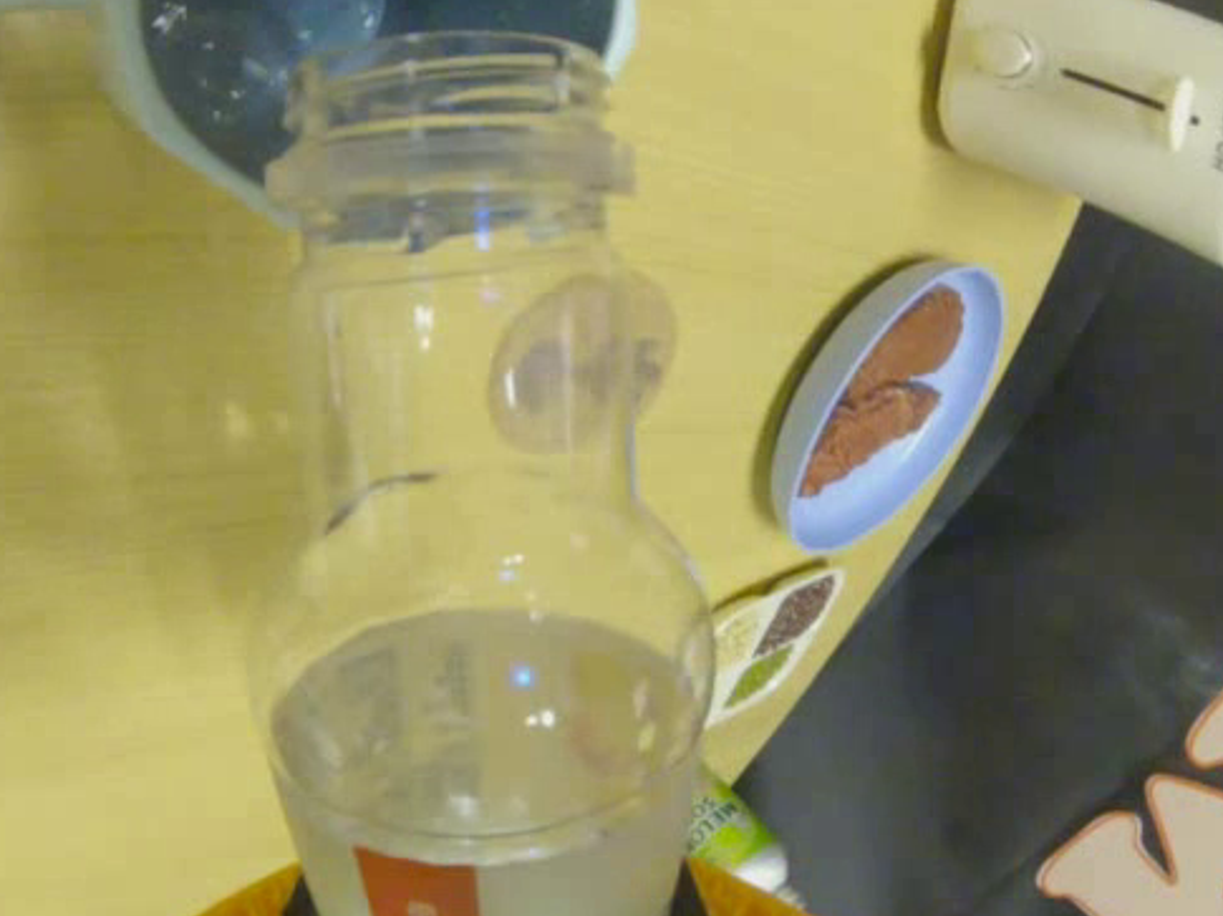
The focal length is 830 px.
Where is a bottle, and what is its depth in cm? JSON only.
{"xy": [482, 632], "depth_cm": 8.7}
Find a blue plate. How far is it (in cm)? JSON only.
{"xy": [830, 518], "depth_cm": 46.9}
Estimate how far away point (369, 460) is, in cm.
8.8
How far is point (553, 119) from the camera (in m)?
0.075
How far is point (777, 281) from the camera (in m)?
0.340
